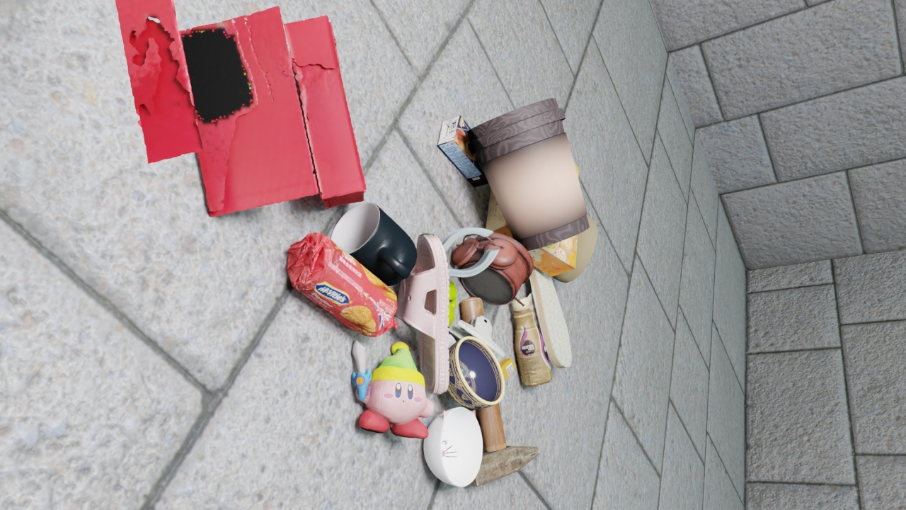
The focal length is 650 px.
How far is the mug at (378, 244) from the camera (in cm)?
87.6
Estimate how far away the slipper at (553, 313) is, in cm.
132.7
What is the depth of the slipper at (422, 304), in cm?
94.0
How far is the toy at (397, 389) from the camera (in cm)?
89.4
